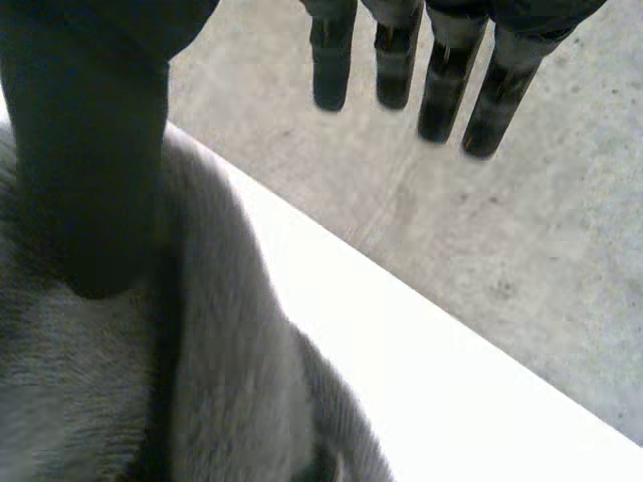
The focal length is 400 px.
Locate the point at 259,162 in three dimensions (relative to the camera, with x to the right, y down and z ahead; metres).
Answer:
(-0.104, -0.135, 0.707)

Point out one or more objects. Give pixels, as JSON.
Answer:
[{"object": "towel", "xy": [90, 401]}]

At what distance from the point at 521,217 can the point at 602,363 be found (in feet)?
0.665

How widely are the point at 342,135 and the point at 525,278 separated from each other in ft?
1.117

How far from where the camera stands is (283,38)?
2.212 feet

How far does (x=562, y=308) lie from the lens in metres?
0.502

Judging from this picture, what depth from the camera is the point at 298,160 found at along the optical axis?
67.0 cm

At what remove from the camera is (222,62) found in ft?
2.417

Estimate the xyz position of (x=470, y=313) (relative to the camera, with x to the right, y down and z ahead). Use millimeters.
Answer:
(214, 107, 554)

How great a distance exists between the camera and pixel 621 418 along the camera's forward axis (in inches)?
18.78

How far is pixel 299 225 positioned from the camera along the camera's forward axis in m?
0.604

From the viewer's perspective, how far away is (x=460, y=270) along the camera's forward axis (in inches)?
21.96

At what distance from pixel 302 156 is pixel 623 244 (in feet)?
1.513

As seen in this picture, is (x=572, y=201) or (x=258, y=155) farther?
(x=258, y=155)

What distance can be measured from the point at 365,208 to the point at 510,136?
0.738 ft

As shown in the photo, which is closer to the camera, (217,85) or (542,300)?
(542,300)

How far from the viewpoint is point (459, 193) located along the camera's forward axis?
554 millimetres

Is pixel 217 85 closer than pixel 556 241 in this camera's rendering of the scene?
No
